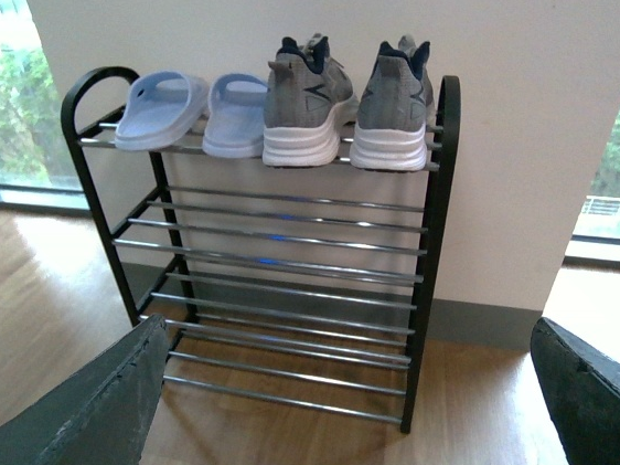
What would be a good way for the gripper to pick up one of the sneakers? Grip it gently by the heel or the collar around the opening, and lift it straight up so it clears the rack's bars and the shoe beside it.
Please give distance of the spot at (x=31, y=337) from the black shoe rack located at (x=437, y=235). 0.998 m
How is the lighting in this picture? The scene is lit well enough to see clearly, with bright daylight coming through the windows at the sides.
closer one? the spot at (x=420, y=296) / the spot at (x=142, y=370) The spot at (x=142, y=370)
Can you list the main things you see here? There is a metal rack with a pair of grey sneakers and a pair of pale slippers on top, a wood-look floor, a light wall and windows.
